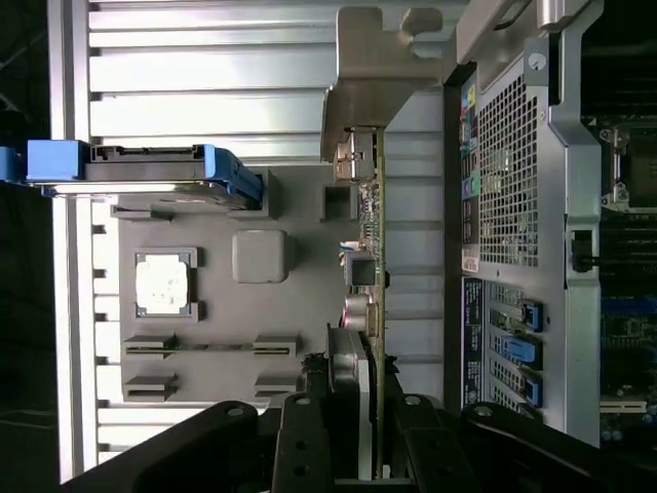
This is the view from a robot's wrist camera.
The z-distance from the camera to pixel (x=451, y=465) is 7.7 cm.
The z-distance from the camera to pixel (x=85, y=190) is 21.1 cm.
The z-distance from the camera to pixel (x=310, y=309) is 35.7 cm.
